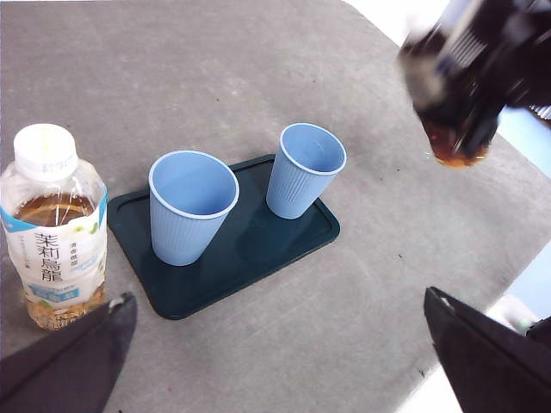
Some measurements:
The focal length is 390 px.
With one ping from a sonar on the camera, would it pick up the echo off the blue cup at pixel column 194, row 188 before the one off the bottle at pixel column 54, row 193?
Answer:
No.
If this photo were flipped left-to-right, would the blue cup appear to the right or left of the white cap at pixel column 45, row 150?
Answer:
Left.
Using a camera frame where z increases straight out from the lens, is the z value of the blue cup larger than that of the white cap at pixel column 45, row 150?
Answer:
Yes.
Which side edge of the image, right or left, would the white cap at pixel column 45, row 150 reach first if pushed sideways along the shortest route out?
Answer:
Left.
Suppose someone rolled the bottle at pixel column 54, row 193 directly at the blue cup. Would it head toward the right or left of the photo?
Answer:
Right.
